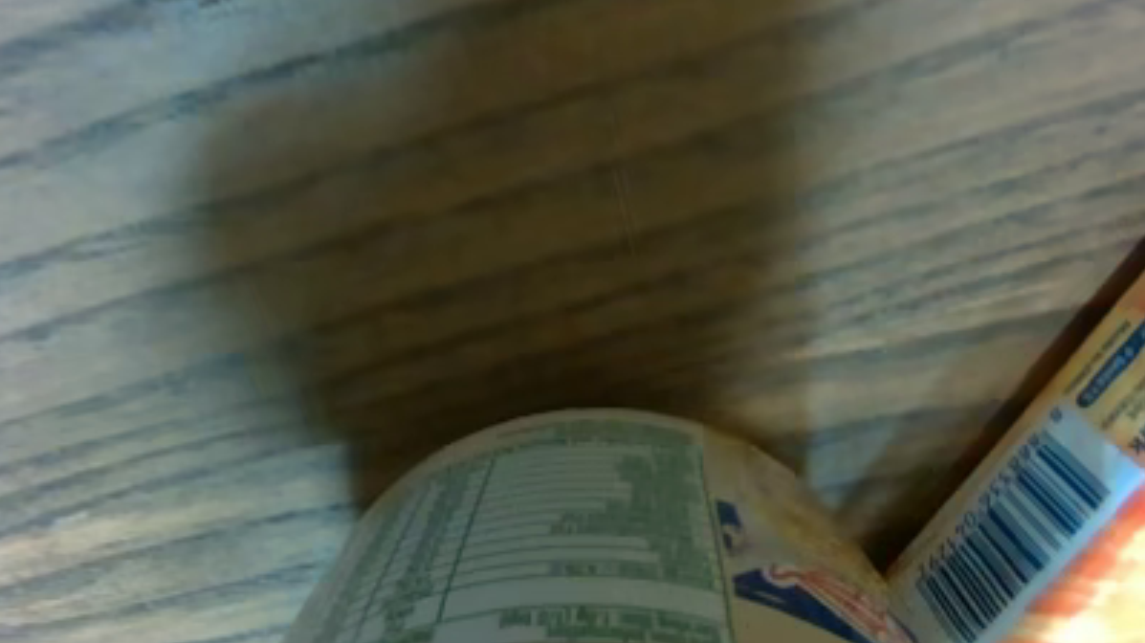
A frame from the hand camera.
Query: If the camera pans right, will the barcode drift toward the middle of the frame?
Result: yes
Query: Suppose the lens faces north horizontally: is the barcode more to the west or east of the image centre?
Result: east
